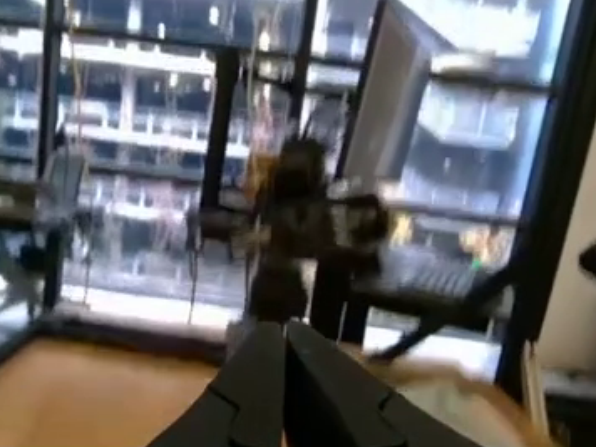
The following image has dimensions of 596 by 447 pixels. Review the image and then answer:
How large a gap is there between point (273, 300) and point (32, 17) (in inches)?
117.34

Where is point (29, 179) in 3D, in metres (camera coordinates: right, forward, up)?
(-1.065, 2.051, 0.174)

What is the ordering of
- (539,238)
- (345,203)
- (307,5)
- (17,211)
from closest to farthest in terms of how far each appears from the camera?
(345,203) → (539,238) → (17,211) → (307,5)

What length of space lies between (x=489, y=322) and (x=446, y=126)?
2411 mm

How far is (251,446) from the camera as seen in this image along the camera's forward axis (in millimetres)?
58

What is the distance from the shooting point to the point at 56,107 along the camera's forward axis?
122.84 inches

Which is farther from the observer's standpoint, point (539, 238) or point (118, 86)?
point (118, 86)

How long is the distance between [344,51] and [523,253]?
2.511 meters

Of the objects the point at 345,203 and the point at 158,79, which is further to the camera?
the point at 158,79

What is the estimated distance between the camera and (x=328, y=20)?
10.125ft

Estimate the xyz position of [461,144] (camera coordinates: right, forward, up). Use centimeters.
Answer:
(94.3, 334.0, 45.5)

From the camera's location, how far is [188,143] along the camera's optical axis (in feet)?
10.499

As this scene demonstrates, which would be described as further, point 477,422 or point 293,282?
point 293,282

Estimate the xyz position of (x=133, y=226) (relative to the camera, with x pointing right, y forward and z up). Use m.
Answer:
(-1.024, 3.271, -0.021)

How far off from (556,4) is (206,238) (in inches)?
104.52

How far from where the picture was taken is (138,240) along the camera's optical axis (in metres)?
3.288

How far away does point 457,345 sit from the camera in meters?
1.062

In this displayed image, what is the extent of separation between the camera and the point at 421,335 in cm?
83.9

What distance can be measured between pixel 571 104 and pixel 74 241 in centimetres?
248.7

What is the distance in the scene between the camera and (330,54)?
3119mm

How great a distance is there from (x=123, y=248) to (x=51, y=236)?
0.954 metres

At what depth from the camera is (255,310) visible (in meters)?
0.823

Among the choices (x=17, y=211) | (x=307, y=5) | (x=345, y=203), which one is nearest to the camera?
(x=345, y=203)
